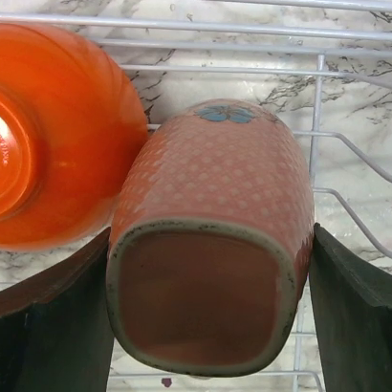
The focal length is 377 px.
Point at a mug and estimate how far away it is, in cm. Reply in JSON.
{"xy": [214, 234], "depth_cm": 10.0}
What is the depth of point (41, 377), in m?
0.080
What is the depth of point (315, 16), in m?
0.212
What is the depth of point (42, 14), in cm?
20.1
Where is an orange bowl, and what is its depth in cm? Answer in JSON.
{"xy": [17, 132], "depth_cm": 13.3}
